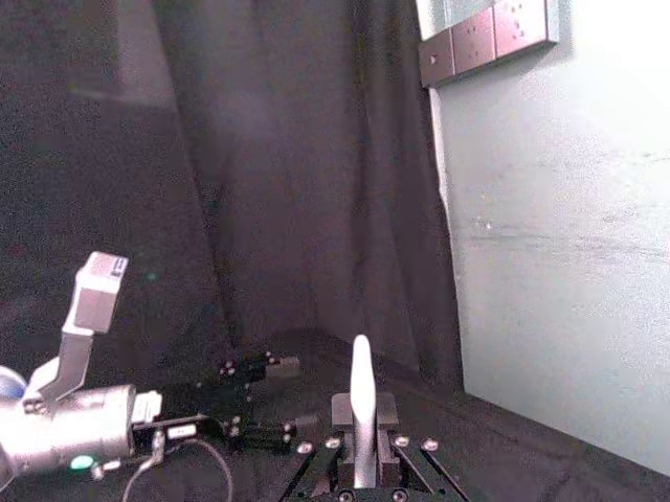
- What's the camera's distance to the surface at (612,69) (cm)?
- 59.0 cm.
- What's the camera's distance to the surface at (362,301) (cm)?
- 89.7 cm.
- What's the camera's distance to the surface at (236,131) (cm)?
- 76.6 cm.
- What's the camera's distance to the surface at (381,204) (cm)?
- 86.7 cm.
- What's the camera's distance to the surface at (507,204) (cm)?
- 76.9 cm.
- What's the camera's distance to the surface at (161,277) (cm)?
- 75.0 cm.
